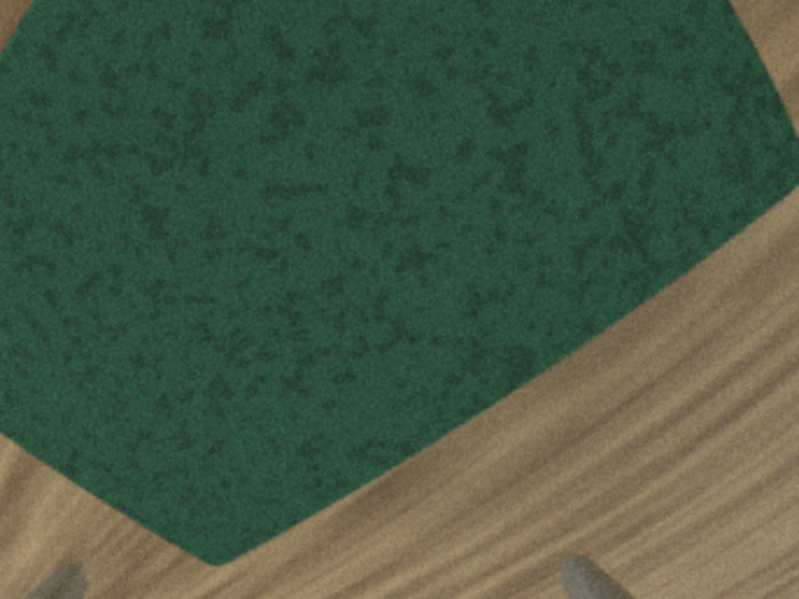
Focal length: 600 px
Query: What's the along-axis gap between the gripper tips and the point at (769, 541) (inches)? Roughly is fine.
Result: about 1 in
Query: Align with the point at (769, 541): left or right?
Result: right
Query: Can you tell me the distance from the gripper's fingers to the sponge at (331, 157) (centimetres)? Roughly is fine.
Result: about 7 cm
